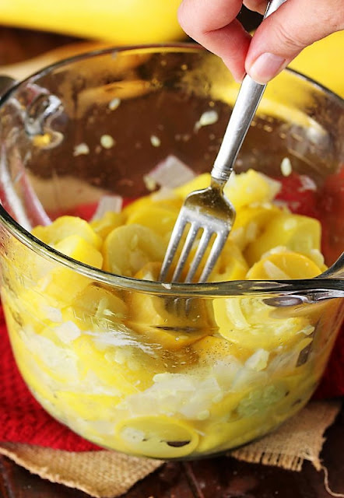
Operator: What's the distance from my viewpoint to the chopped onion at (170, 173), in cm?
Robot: I'd estimate 48.1 cm.
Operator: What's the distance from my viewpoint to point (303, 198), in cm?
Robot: I'd estimate 46.3 cm.
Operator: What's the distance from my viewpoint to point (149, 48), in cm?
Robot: I'd estimate 44.4 cm.
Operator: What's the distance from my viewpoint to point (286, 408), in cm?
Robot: I'd estimate 38.9 cm.
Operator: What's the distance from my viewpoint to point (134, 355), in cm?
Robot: I'd estimate 35.2 cm.
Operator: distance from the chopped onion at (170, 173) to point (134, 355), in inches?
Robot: Roughly 5.8 in in a straight line.
